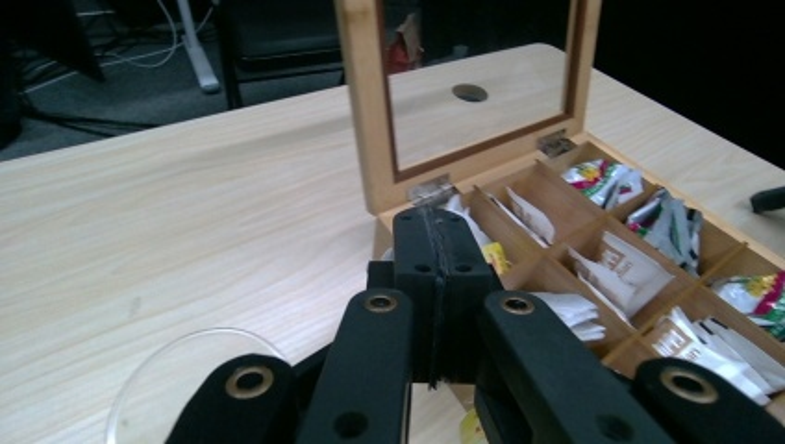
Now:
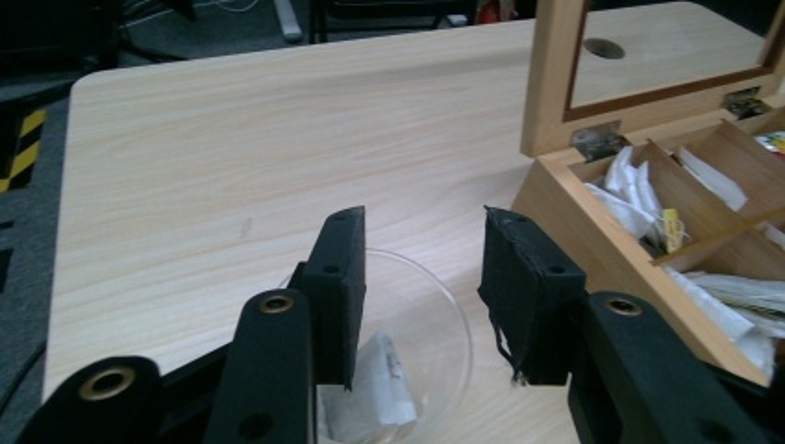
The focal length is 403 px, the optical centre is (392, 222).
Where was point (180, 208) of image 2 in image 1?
[67, 296]
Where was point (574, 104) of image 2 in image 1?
[402, 167]
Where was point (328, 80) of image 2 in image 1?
[217, 151]
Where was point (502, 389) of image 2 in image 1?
hidden
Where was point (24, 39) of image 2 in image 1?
out of view
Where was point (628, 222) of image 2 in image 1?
hidden
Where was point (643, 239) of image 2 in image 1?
hidden
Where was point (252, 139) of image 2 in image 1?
[141, 218]
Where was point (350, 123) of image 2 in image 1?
[237, 190]
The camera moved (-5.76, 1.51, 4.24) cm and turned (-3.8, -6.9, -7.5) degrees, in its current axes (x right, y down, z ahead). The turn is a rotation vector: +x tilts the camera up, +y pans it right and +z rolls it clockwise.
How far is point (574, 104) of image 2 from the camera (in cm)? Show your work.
Match in image 1: (402, 167)
Lens distortion: small
Without the rotation = (402, 167) rotated by (3.8, 6.9, 7.5) degrees = (460, 144)
Disparity in x = 460 − 574 = -114 px
Pixels from centre = 460 − 392 = 68 px
Depth = (focal length × move right − pixels from centre × move ahead) ÷ disparity = (403 × (-5.76) − 68 × 4.24) ÷ (-114) = (-2321.28 − 288.32) ÷ (-114) = -2609.6 ÷ (-114) = 22.9 cm
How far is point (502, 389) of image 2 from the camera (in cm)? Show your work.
Match in image 1: hidden, so can't triangulate
Depth ≈ 21.9 cm
